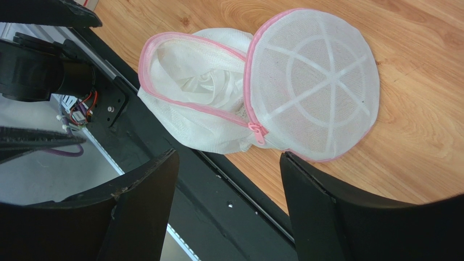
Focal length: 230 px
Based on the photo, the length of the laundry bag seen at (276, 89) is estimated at twenty-seven centimetres.
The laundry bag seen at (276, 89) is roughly twelve centimetres across.
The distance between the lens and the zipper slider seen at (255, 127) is twenty-two centimetres.
